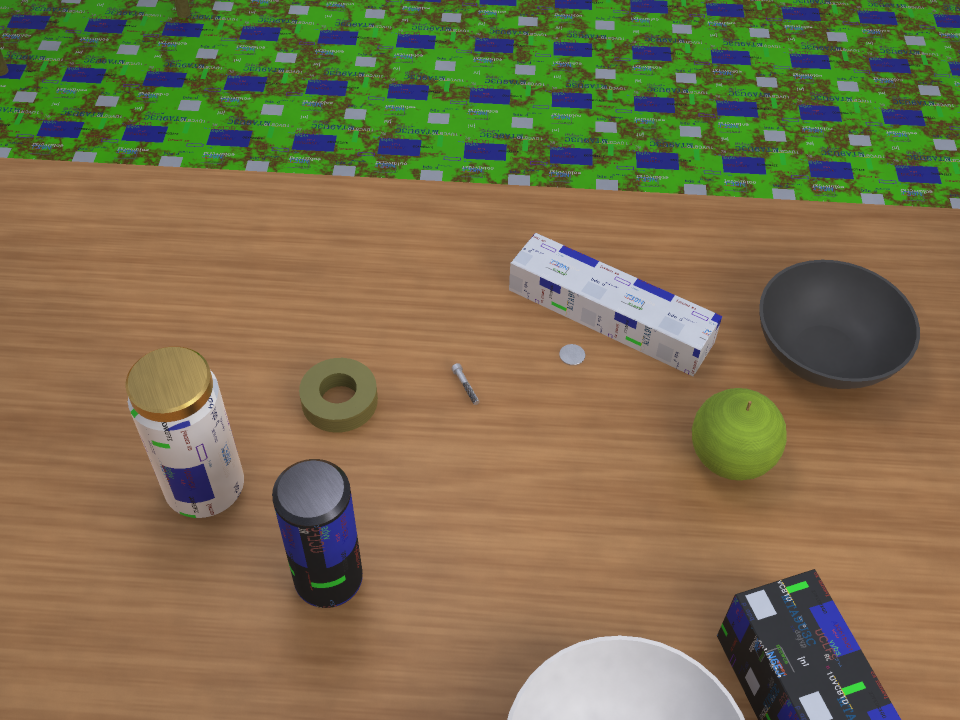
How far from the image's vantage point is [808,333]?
101.8 cm

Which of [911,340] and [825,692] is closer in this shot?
[825,692]

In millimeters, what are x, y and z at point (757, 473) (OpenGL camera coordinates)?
(221, -91, -892)

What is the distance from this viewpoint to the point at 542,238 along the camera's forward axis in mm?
1038

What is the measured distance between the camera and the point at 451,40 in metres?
2.28

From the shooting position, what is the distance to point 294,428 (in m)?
0.95

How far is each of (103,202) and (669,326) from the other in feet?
1.88

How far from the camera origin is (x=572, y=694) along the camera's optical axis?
79.5 centimetres

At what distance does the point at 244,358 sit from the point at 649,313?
14.22 inches

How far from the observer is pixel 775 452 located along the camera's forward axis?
88.5 cm

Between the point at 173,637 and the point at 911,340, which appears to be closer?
the point at 173,637

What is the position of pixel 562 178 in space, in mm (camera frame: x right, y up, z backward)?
(150, 330, -2034)

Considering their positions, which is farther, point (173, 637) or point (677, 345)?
point (677, 345)

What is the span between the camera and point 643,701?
2.624 feet

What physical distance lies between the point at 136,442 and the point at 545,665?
398 millimetres

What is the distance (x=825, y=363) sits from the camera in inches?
39.28

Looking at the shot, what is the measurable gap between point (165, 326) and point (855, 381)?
0.61 metres

